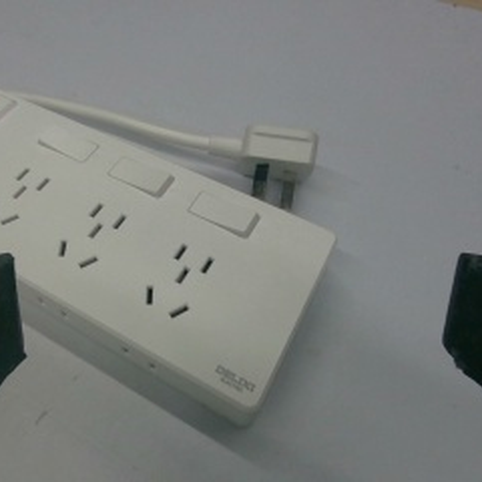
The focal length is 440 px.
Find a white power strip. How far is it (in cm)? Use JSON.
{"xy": [165, 264], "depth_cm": 18.2}
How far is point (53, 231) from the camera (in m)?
0.190
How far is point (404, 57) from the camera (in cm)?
29.9
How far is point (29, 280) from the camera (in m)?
0.179
